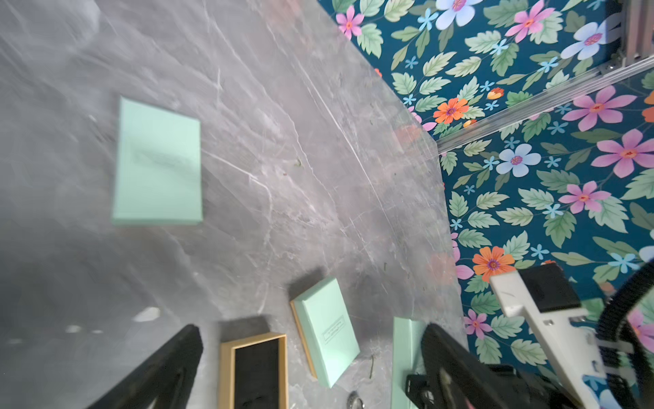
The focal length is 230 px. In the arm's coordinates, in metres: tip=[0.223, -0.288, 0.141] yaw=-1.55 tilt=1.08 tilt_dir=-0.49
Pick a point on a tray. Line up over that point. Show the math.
Tray: pixel (254, 372)
Where the gripper would land: (208, 324)
Offset right in the picture ≈ 0.035 m
Offset up in the picture ≈ -0.032 m
Picture right, in the arm's axes = (cos(yaw), sin(yaw)) = (cos(-1.55), sin(-1.55)) = (0.021, -1.000)
Picture up, in the arm's axes = (-sin(yaw), cos(yaw)) = (1.000, 0.021)
Move = offset right * picture right + offset up * picture up = 0.035 * (0.021, -1.000) + (-0.032) * (1.000, 0.021) = (-0.031, -0.036) m
Goal = tip + move = (0.223, -0.288) + (-0.031, -0.036) = (0.192, -0.324) m
Length of the move = sqrt((-0.031)^2 + (-0.036)^2) = 0.048 m
Lined up already (within 0.02 m)? 0.048 >= 0.02, so no
